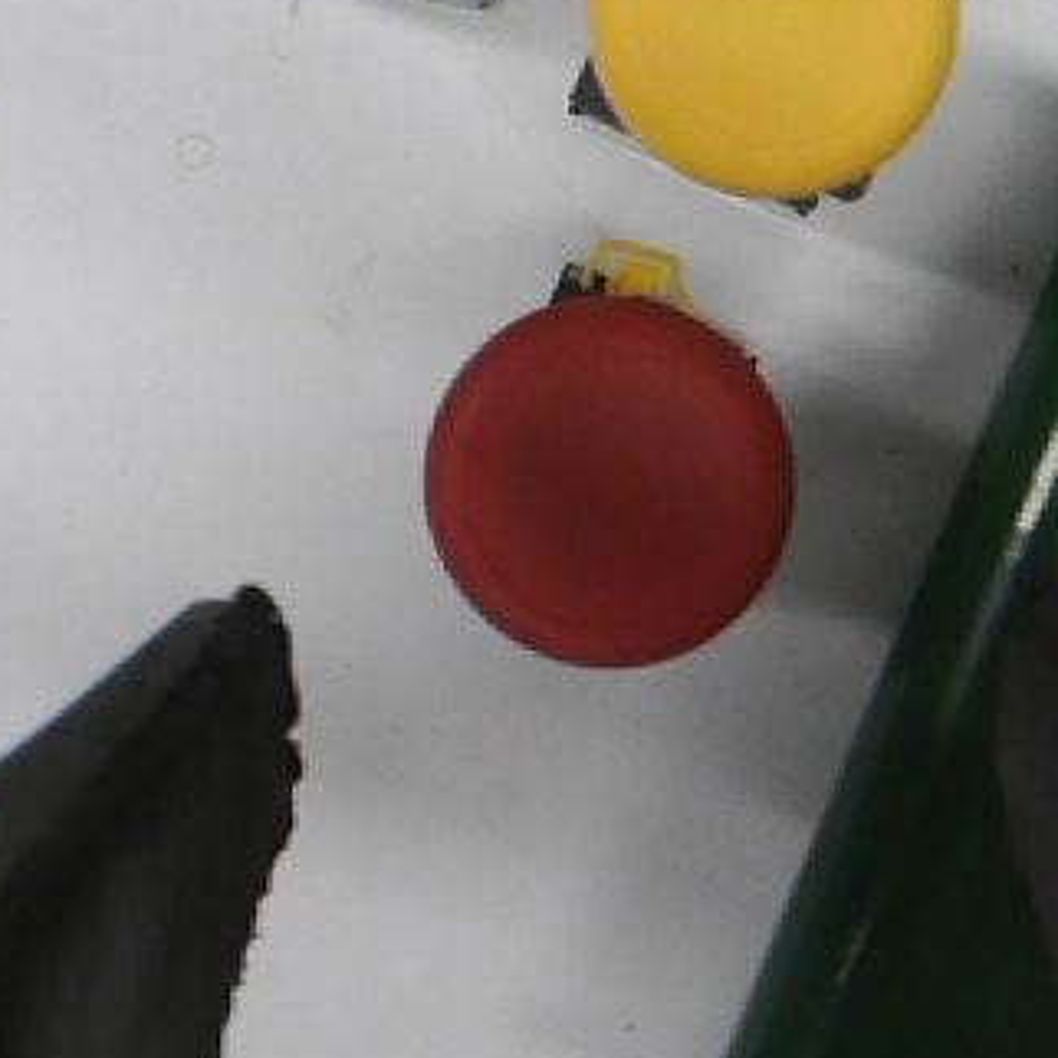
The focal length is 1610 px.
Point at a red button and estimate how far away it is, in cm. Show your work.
Pixel: (609, 445)
Endpoints: (609, 300), (609, 665)
Apparent size = 665 - 300 = 365 px
Actual size ~ 3.8 cm
Depth = focal length * actual size / apparent size = 1610 * 3.8 / 365 = 16.8 cm
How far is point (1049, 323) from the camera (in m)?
0.18
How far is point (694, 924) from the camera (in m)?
0.24
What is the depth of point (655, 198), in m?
0.24
